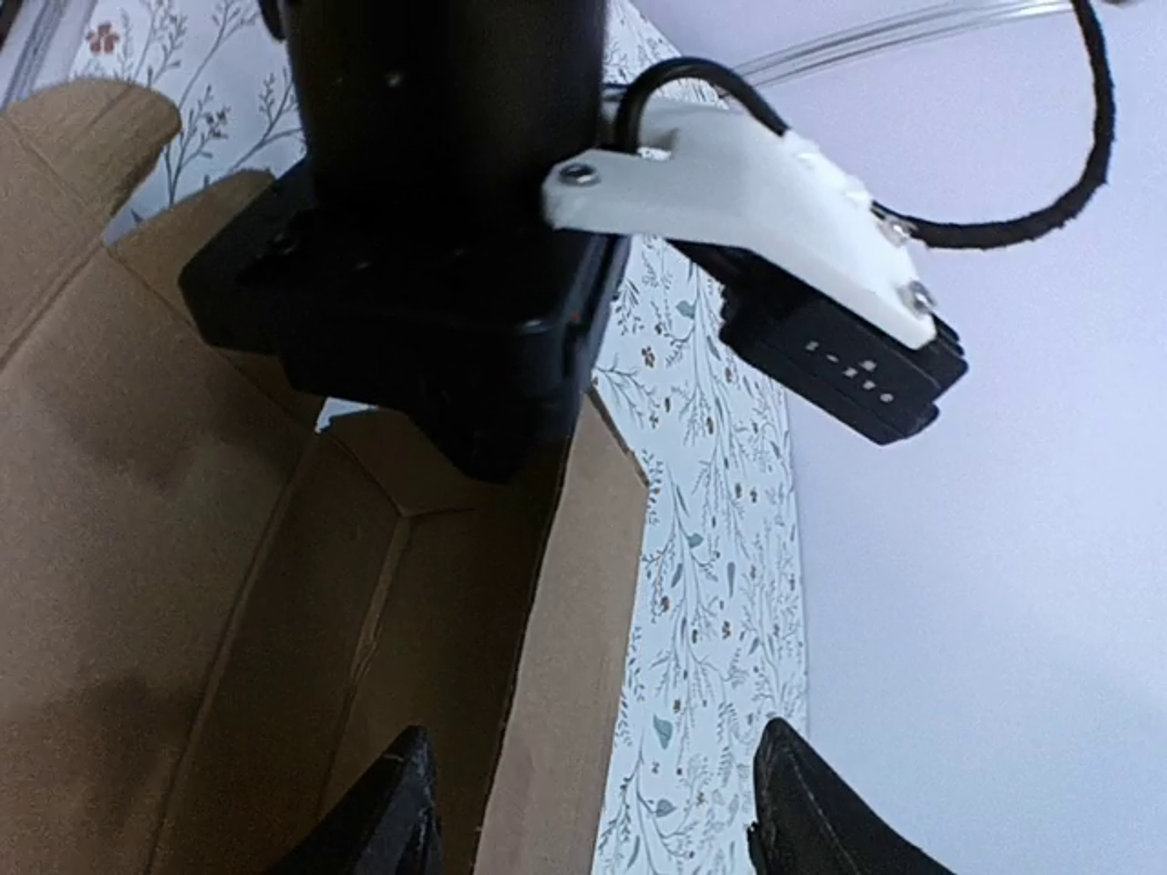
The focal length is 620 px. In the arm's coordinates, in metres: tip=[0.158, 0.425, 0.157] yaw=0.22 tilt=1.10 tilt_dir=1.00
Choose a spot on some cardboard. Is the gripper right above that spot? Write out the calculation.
Cardboard: pixel (245, 593)
Going straight down, the gripper lands at: (264, 671)
Offset right in the picture: about -0.007 m
Offset up in the picture: about 0.024 m
Picture right, in the arm's axes = (cos(yaw), sin(yaw)) = (cos(0.22), sin(0.22)) = (0.976, 0.218)
Picture up, in the arm's axes = (-sin(yaw), cos(yaw)) = (-0.218, 0.976)
Move = offset right * picture right + offset up * picture up = -0.007 * (0.976, 0.218) + 0.024 * (-0.218, 0.976) = (-0.012, 0.022) m
New position = tip + move = (0.158, 0.425) + (-0.012, 0.022) = (0.146, 0.447) m
Distance to move = sqrt((-0.012)^2 + 0.022^2) = 0.025 m
Lined up (within 0.02 m)? 0.025 >= 0.02, so no
